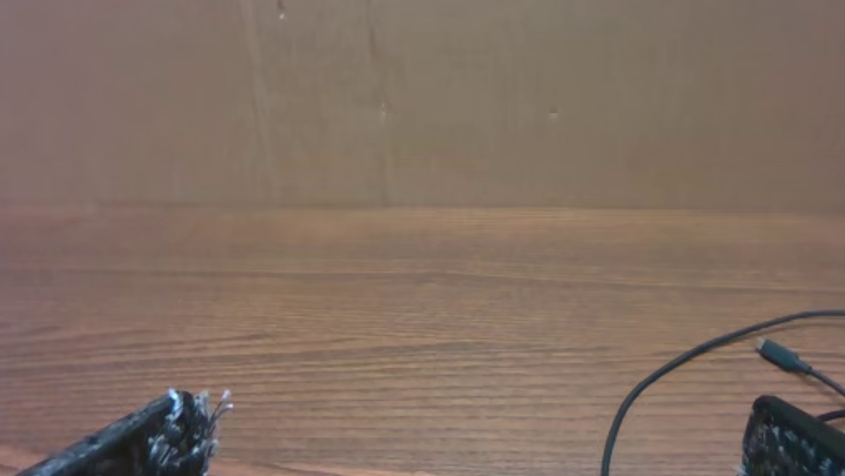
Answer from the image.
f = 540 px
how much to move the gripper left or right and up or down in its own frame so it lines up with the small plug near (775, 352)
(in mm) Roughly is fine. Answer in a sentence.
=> To center the small plug near (775, 352) on the tool axis, the gripper moves 205 millimeters to the right and 169 millimeters down.
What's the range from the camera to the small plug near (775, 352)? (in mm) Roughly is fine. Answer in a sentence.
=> The depth is 380 millimeters.
